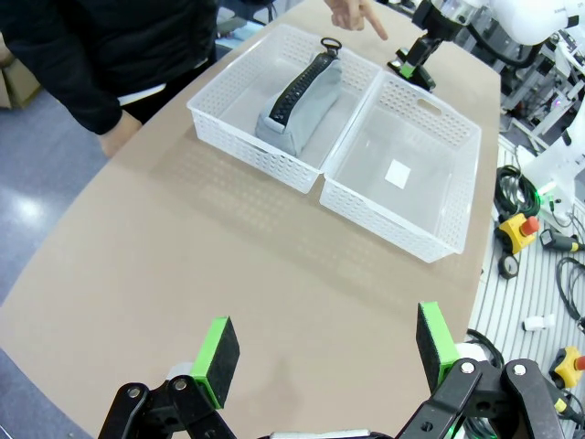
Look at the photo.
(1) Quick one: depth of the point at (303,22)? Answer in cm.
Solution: 70.1 cm
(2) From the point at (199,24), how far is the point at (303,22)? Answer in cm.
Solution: 26.2 cm
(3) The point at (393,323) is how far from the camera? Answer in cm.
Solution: 42.5 cm
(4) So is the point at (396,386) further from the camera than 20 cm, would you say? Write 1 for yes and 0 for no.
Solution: 1
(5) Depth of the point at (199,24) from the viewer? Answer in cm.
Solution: 57.2 cm
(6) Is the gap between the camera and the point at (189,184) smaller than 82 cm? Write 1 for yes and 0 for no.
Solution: 1
